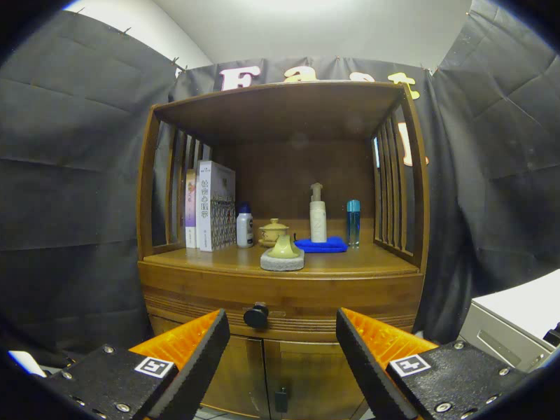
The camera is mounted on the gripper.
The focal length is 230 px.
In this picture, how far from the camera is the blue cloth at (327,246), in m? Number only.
0.510
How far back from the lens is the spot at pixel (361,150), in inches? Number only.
26.1
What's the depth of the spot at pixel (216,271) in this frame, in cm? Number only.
36.4
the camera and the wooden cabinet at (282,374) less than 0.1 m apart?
No
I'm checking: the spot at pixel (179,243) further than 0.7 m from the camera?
No
